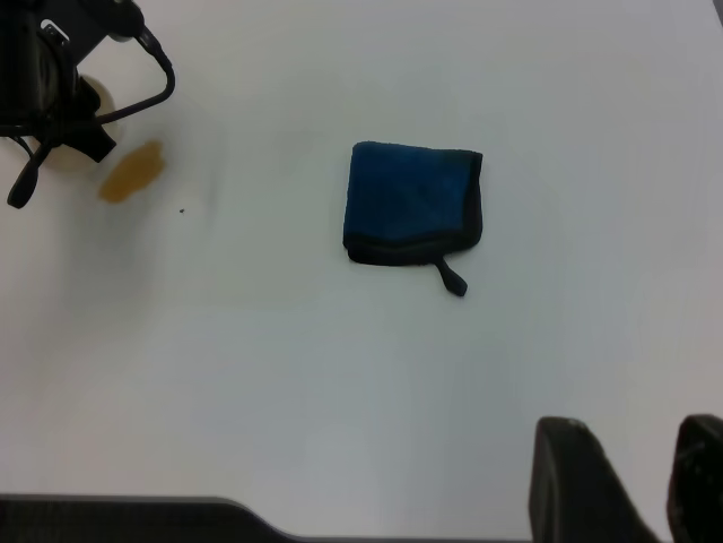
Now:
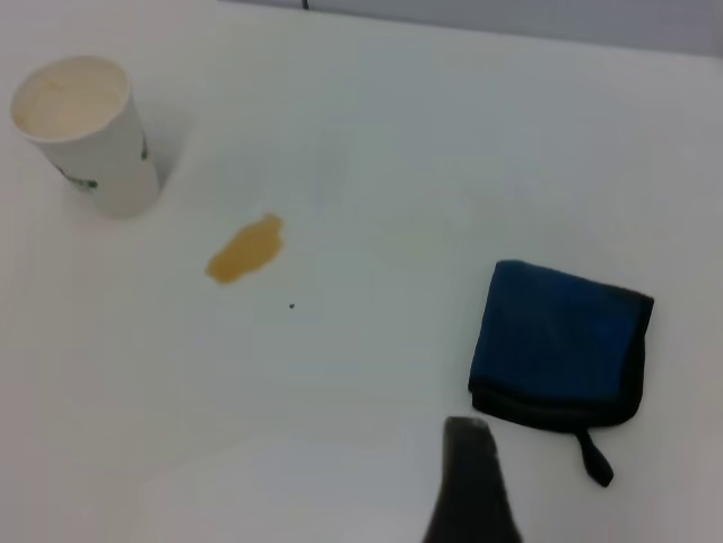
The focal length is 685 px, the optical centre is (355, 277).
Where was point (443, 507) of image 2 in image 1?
on the gripper
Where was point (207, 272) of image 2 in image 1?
[99, 196]
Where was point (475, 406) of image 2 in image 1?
[351, 259]
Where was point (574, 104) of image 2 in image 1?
[402, 23]
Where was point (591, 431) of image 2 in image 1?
[446, 258]
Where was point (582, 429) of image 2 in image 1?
[439, 258]
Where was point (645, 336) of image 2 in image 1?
[479, 182]
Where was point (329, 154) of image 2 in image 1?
[196, 88]
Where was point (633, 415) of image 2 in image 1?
[478, 241]
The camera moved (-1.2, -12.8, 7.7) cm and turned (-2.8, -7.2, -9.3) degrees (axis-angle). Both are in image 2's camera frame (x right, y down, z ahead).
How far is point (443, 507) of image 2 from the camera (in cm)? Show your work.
Match in image 1: it moves with the camera, so can't triangulate
Depth by eye ≈ 9.1 cm
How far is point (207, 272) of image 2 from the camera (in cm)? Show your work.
Match in image 1: (99, 196)
Lens distortion: small
Without the rotation = (99, 196) rotated by (2.8, 7.2, 9.3) degrees = (210, 133)
Disparity in y = 133 − 272 = -139 px
Pixels from centre = 133 − 277 = -144 px
Depth = (focal length × move down − pixels from centre × move ahead) / disparity = (685 × (-12.8) − (-144) × 7.7) / (-139) = (-8768 − (-1108.8)) / (-139) = -7659.2 / (-139) = 55.1 cm
